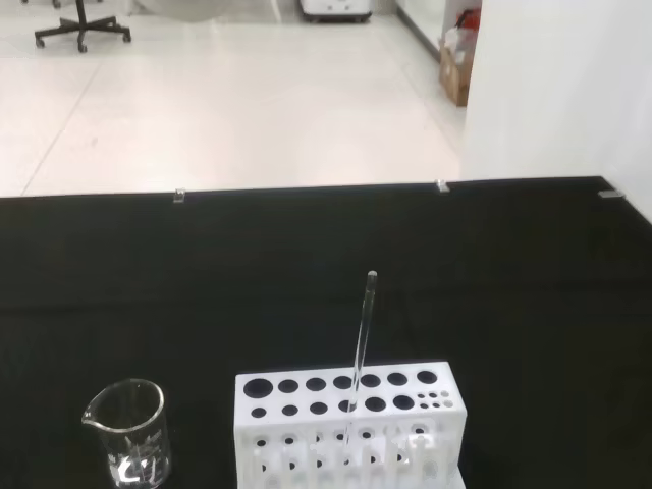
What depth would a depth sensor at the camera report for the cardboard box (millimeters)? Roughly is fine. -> 3689 mm
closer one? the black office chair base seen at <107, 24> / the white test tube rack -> the white test tube rack
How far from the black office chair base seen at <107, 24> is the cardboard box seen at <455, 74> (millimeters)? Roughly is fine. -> 2684 mm
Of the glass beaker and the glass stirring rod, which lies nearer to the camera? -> the glass stirring rod
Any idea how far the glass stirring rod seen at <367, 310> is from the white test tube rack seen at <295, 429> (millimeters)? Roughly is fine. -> 147 mm
